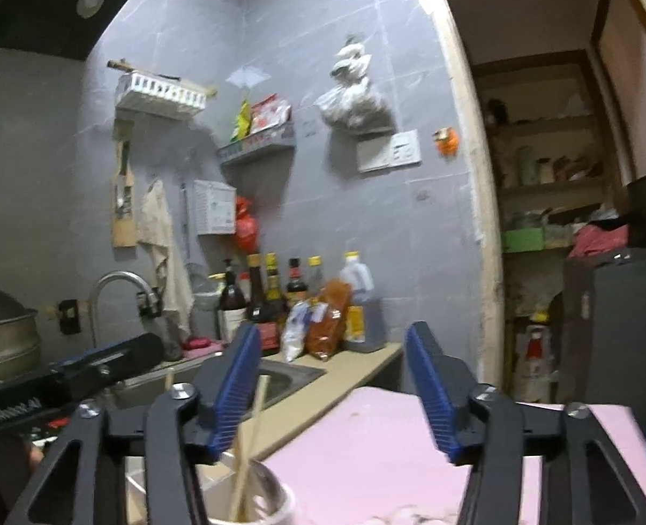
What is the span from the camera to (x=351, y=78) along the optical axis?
77.6cm

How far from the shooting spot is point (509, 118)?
1.699 m

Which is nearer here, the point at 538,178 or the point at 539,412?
the point at 539,412

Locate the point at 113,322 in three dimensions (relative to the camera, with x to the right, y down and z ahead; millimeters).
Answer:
(-536, 161, 715)

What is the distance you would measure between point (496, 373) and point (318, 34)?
1.152 m

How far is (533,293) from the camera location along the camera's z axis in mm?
1693

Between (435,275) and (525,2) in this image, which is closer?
(435,275)

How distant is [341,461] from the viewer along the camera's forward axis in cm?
36.7

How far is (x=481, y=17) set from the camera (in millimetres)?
1455

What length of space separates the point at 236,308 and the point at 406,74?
31.34 inches

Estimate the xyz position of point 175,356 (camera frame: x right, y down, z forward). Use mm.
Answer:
(-397, 258, 803)

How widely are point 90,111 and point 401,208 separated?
87.6cm

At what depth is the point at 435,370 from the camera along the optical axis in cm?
9.8

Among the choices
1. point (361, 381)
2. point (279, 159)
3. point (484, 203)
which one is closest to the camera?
point (361, 381)

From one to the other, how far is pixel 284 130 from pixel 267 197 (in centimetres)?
23.8

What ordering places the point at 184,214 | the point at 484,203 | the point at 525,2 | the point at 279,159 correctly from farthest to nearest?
1. the point at 525,2
2. the point at 279,159
3. the point at 184,214
4. the point at 484,203

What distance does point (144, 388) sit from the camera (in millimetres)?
645

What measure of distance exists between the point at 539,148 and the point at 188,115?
1.927 meters

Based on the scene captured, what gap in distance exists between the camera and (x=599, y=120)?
1.293m

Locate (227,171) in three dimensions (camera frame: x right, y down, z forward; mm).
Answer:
(-325, -306, 1062)

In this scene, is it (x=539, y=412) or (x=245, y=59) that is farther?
(x=245, y=59)

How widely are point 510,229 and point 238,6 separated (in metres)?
1.834

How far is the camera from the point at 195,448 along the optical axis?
0.071m
